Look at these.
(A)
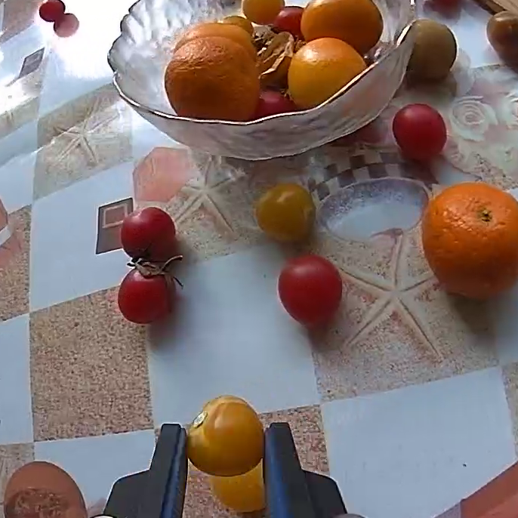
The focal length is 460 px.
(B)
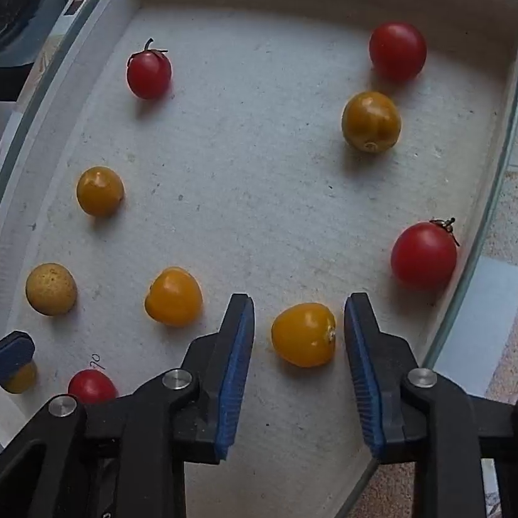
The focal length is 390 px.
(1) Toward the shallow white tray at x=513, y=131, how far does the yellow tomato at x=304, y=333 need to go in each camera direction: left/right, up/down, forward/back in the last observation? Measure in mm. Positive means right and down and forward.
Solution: [+60, -62, -21]
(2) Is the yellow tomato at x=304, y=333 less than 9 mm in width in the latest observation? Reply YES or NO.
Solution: NO
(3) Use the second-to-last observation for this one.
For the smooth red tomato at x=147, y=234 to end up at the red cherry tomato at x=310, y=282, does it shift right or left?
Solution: right
